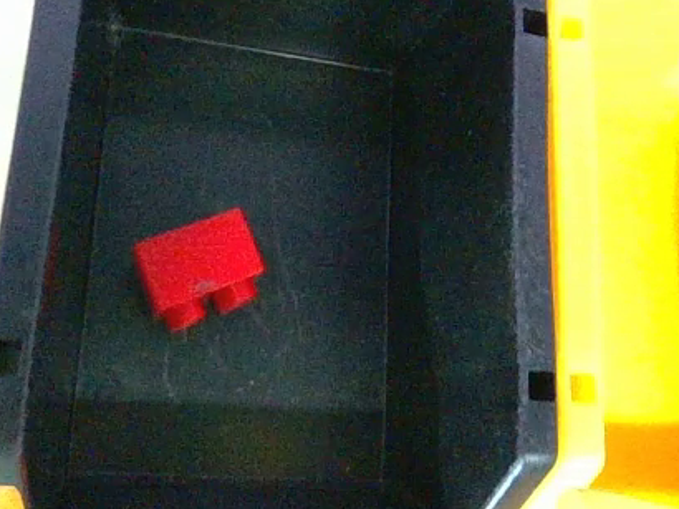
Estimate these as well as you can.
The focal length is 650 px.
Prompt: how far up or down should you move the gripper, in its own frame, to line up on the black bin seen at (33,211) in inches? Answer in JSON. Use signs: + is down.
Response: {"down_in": -0.8}

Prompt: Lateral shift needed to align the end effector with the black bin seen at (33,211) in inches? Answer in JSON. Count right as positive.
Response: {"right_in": -2.0}

